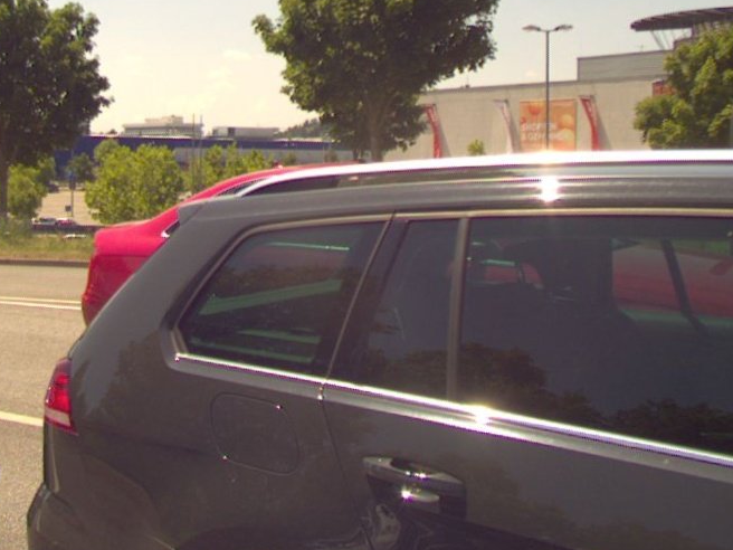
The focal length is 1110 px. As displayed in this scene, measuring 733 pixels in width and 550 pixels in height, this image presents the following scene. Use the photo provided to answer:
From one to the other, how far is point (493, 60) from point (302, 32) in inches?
177

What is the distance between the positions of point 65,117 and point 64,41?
231 cm

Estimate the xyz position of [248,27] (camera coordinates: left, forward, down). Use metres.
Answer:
(2.64, 24.46, -5.35)

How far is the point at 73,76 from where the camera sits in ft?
112

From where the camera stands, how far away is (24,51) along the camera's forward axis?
31577 mm

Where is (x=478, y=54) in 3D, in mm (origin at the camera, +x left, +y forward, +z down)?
(-2397, 24749, -4714)

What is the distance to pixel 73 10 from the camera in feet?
113

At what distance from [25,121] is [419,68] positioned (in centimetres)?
1467

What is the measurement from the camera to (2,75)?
31709 mm

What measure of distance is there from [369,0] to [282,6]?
1.89m

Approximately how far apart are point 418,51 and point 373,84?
6.11ft

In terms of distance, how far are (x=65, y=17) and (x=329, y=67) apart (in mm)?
13978

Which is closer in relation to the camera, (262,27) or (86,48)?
(262,27)

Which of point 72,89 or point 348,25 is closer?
point 348,25

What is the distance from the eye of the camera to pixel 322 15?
23.8 metres

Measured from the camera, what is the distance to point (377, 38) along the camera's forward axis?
78.0 ft

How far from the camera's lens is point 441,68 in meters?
24.2

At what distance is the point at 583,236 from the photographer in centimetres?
222

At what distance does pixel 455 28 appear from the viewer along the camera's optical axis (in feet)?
77.0

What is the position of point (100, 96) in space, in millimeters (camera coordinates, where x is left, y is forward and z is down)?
(8509, 34428, -5452)

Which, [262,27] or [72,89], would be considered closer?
[262,27]
